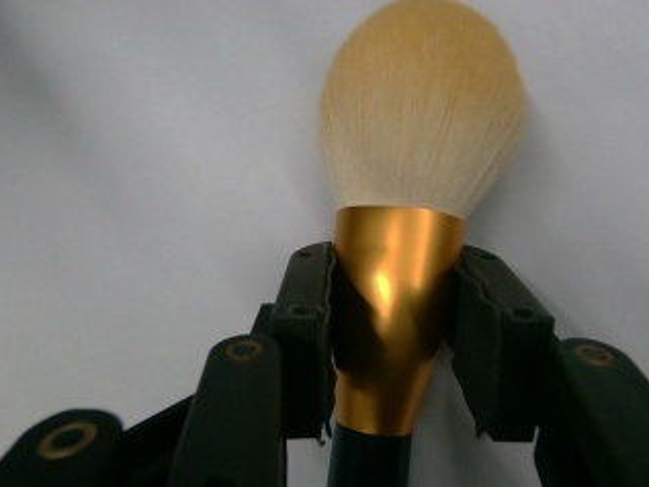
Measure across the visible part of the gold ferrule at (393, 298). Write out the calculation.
Real size: about 4.3 cm
Opposite edges: (381, 435), (402, 207)
Size in pixels = sqrt((402 - 381)^2 + (435 - 207)^2) = 229 px
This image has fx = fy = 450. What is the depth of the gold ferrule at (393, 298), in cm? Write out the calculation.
Depth = focal length * real size / size in pixels = 450 * 4.3 / 229 = 8.4 cm
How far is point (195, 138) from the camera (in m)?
0.132
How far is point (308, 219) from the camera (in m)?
0.124
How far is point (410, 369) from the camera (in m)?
0.081
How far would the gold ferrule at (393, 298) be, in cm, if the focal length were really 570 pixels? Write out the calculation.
Depth = focal length * real size / size in pixels = 570 * 4.3 / 229 = 10.7 cm
